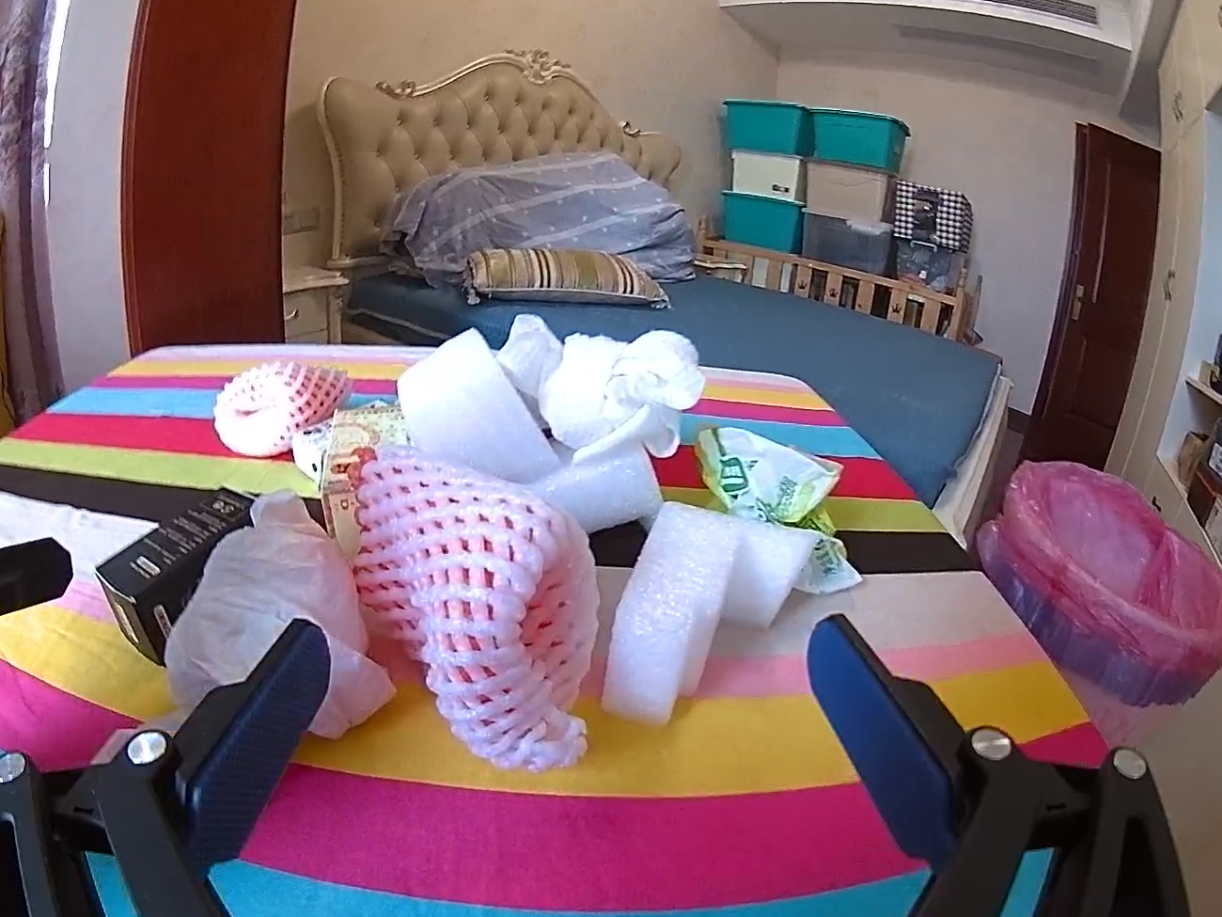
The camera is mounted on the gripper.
### If the crumpled white plastic bag seen at column 260, row 606 were slid sideways to the nearer side edge of the photo, which edge would it reach, right or left?
left

### Sweeping your eyes across from the right edge, would the crumpled white plastic bag seen at column 260, row 606 be seen after or before the midpoint?
after

